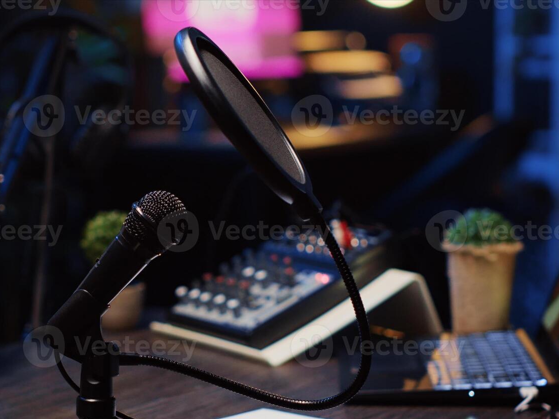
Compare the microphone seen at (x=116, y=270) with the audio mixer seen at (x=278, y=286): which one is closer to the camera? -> The microphone, it seems.
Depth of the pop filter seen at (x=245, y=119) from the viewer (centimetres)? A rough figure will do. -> Approximately 86 centimetres.
